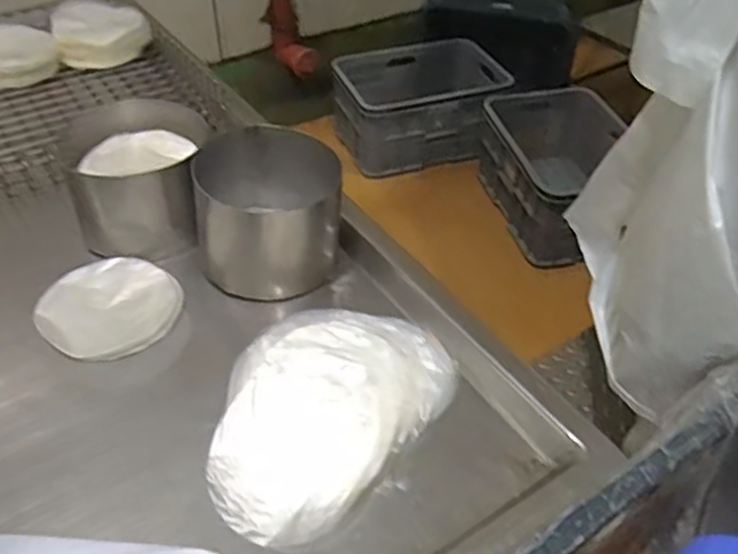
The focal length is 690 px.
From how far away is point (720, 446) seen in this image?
1.754 ft

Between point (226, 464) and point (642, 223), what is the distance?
0.72m

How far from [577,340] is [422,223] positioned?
2.897 ft

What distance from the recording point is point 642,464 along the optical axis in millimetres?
499

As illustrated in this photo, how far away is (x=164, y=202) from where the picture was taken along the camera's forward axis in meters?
0.66

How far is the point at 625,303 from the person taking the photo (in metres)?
0.98

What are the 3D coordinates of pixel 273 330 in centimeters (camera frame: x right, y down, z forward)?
(-8.3, 4.7, 60.0)

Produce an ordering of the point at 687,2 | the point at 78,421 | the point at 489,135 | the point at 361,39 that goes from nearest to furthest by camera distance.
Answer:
the point at 78,421 → the point at 687,2 → the point at 489,135 → the point at 361,39

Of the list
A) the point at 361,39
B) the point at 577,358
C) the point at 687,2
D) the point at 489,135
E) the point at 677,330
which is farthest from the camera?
the point at 361,39

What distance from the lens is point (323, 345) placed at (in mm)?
588

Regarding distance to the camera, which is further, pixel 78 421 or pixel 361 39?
pixel 361 39

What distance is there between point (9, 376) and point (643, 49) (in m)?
0.75

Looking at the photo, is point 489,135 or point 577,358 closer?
point 577,358

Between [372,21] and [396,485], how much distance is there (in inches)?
99.55

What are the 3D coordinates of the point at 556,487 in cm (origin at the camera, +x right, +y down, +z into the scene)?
(13.7, 15.4, 50.7)

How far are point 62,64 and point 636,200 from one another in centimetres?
83.4

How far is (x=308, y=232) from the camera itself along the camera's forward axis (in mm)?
652

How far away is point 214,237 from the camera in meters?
0.64

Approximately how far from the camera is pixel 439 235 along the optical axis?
206.4 cm

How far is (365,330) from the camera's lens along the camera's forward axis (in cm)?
60.7

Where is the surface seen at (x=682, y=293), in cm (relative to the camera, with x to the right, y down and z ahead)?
(38.1, 2.0, 84.1)

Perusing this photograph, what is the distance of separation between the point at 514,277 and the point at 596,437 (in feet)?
4.72

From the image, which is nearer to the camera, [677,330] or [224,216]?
[224,216]
